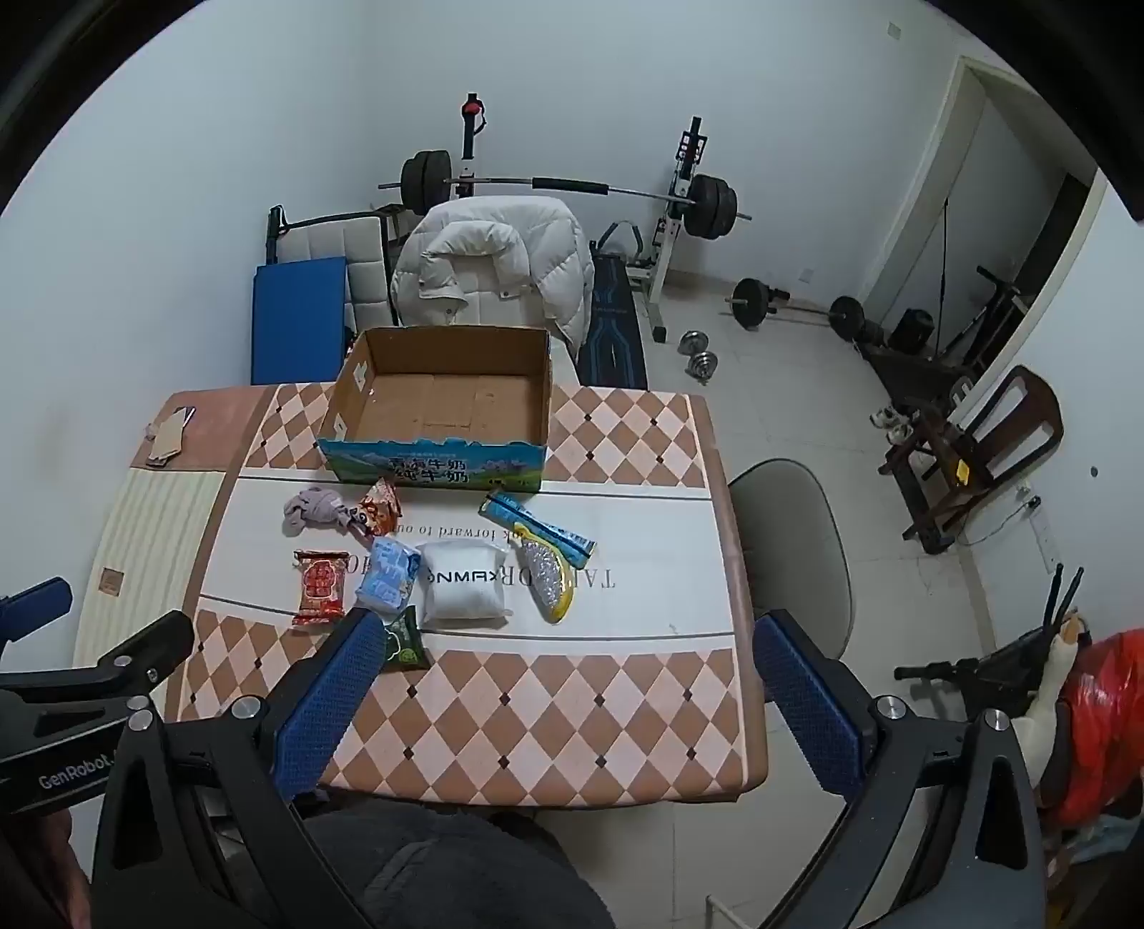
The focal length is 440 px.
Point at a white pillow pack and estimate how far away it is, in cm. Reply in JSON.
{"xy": [462, 583], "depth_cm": 51.7}
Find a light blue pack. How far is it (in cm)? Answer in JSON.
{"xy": [388, 576], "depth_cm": 52.7}
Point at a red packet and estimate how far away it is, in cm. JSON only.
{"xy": [320, 588], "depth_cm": 50.8}
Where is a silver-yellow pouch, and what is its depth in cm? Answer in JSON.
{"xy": [548, 583], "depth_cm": 55.7}
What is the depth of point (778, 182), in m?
1.734
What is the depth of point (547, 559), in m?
0.564
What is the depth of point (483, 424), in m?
0.712
